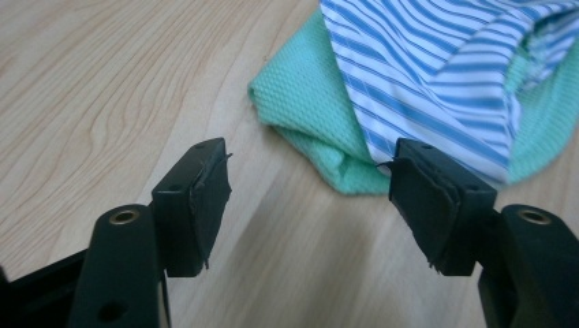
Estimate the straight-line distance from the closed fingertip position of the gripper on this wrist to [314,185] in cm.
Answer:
1.8

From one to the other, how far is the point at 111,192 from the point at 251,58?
0.10m

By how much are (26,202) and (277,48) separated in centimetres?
13.8

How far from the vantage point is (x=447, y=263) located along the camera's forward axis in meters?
0.07

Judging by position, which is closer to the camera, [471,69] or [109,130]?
[471,69]

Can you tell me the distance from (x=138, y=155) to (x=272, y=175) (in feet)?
0.20

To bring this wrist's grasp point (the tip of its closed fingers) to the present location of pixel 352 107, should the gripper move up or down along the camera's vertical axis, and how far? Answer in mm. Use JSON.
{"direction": "up", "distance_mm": 22}

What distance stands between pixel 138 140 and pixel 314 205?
8.7 cm

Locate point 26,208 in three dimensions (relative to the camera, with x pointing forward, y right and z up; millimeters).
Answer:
(124, -111, -19)

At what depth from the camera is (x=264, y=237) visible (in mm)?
119

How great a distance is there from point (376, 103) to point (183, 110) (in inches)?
3.64

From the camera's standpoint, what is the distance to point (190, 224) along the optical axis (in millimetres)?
75

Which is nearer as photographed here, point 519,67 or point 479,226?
point 479,226

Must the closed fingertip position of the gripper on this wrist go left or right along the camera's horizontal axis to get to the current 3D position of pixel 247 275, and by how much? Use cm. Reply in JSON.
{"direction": "left", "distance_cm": 2.6}

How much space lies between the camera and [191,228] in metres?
0.07

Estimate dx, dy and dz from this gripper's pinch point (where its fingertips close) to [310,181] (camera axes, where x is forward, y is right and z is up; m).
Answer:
(0.018, -0.001, -0.005)

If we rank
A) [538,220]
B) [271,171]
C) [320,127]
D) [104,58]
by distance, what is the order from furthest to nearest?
[104,58], [271,171], [320,127], [538,220]

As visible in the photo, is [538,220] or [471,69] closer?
[538,220]

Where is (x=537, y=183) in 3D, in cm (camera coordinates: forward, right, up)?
(12.9, 10.9, -0.9)

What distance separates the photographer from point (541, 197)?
126 mm

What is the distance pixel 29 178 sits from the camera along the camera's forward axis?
13.0 centimetres

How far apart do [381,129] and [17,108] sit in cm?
17.3

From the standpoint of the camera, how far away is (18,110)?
14.6 centimetres

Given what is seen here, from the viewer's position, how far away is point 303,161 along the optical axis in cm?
13.3

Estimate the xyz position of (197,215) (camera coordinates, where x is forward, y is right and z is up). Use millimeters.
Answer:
(76, -24, -13)

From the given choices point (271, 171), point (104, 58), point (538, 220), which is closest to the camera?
point (538, 220)

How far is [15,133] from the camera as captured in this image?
140mm
